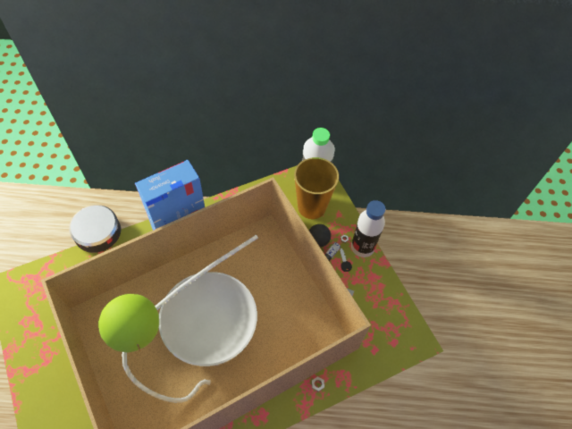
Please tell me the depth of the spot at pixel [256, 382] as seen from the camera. 83.9 centimeters.
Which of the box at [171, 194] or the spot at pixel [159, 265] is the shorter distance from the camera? The box at [171, 194].
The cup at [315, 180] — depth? 98.9 centimeters.
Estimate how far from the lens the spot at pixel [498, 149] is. 139.9 centimeters.
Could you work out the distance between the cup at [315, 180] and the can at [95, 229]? 40.9 centimeters.
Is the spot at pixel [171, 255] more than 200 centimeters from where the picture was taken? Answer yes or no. No.
